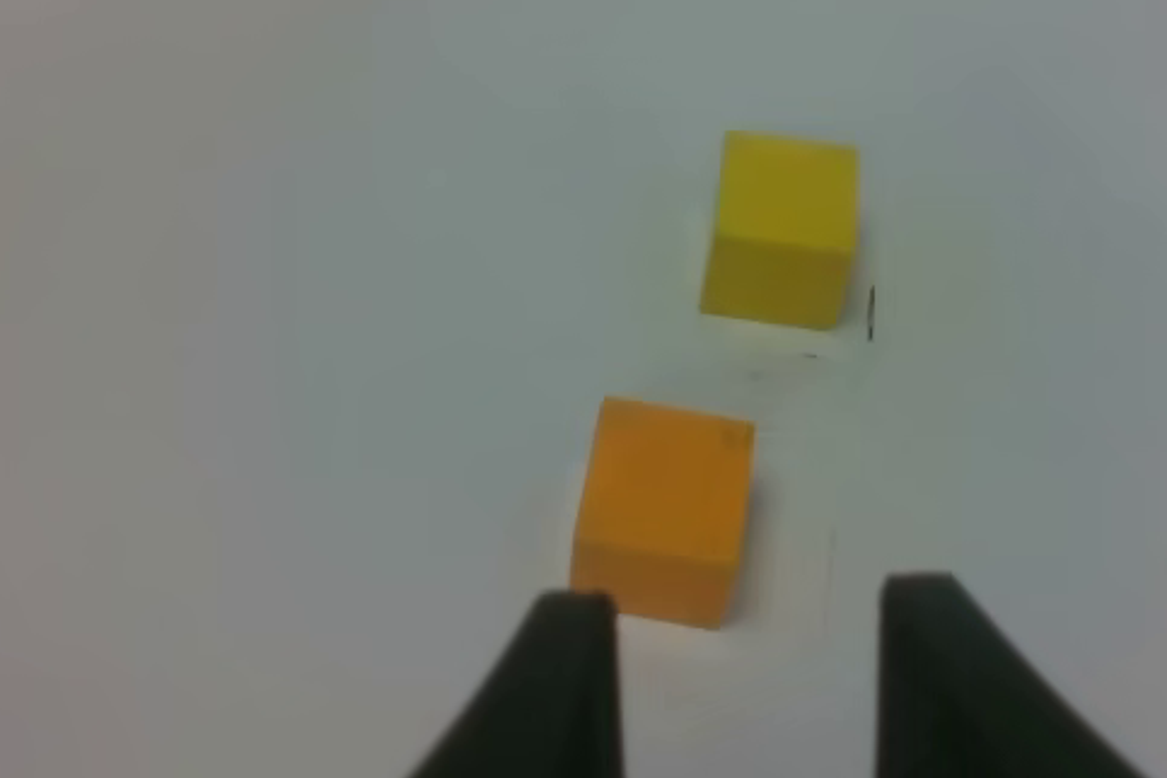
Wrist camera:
the plain orange cube measured width (mm)	40
